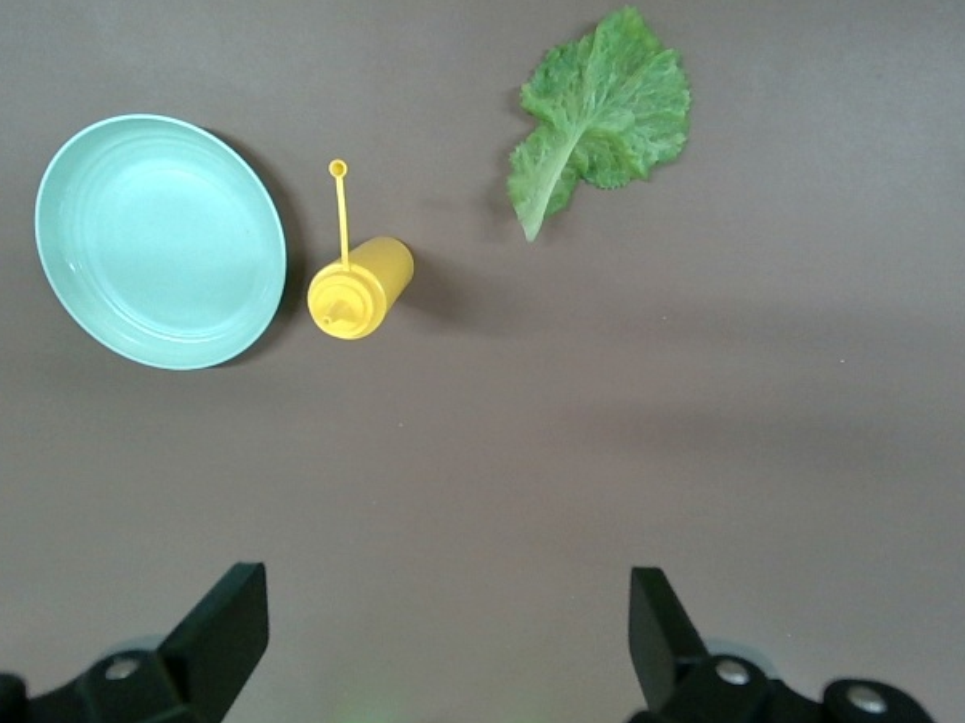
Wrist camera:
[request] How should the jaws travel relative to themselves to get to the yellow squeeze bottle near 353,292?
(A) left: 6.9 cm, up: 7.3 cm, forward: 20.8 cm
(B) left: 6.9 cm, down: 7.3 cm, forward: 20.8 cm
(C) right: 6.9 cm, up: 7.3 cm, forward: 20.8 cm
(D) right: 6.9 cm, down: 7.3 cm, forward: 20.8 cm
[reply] A
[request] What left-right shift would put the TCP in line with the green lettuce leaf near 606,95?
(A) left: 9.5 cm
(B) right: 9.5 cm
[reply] B
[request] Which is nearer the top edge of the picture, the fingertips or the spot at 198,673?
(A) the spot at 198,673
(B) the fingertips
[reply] B
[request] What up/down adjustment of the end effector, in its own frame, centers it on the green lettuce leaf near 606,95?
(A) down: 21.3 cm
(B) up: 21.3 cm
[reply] B
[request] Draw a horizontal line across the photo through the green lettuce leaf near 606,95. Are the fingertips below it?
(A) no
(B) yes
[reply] B
